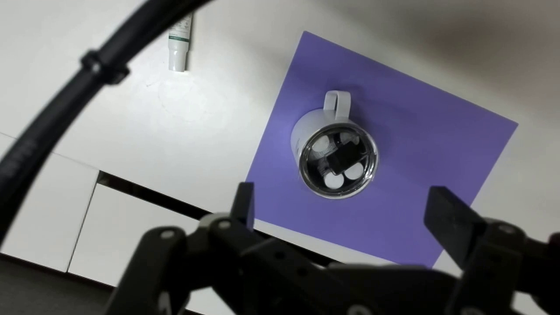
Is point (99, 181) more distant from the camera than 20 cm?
Yes.
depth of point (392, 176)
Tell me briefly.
Estimated at 45.7 cm.
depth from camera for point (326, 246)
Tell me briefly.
I'd say 48.8 cm.
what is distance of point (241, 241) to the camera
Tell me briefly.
I'd estimate 10.6 cm.
